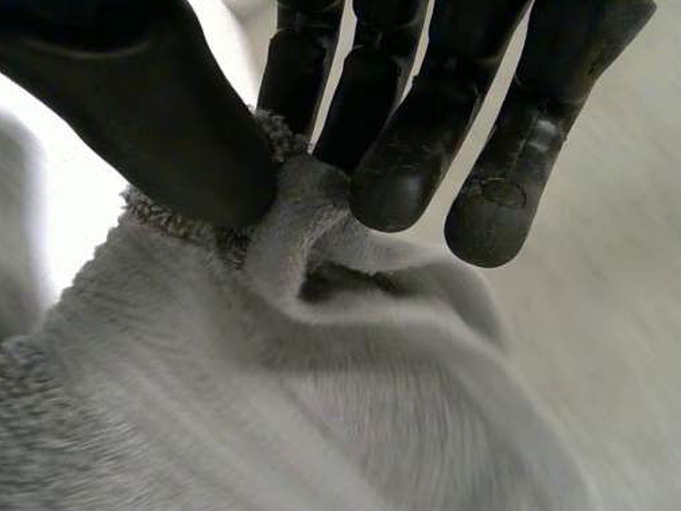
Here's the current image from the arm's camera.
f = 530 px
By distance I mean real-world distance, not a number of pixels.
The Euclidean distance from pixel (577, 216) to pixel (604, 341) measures 136 mm.
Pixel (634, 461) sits 511 mm from the camera.
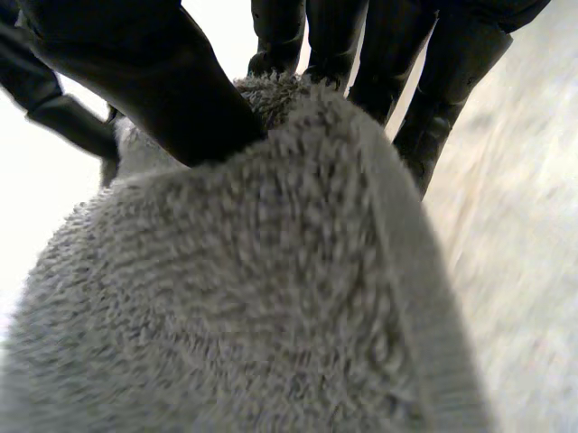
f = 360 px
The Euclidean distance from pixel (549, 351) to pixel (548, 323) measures 40 mm.
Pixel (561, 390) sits 458 mm from the camera.
